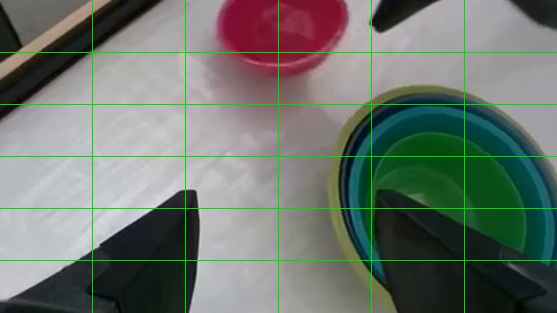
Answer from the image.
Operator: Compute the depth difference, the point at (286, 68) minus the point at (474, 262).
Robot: about 327mm
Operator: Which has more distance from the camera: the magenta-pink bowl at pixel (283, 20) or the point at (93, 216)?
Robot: the magenta-pink bowl at pixel (283, 20)
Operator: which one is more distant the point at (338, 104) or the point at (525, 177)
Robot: the point at (338, 104)
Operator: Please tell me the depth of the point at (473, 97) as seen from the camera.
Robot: about 387mm
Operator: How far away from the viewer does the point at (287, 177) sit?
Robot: about 416mm
